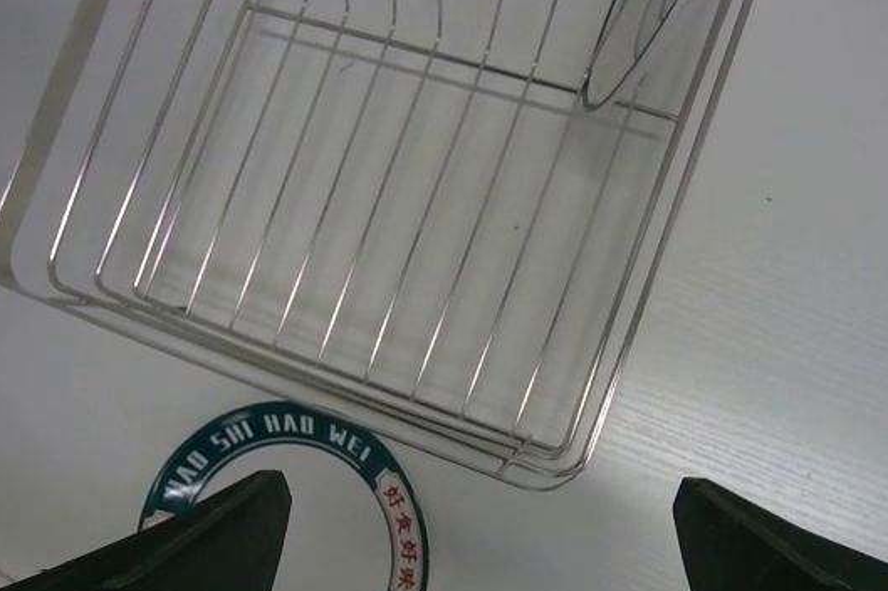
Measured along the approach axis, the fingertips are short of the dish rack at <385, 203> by 0.270 meters.
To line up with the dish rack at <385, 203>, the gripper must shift left.
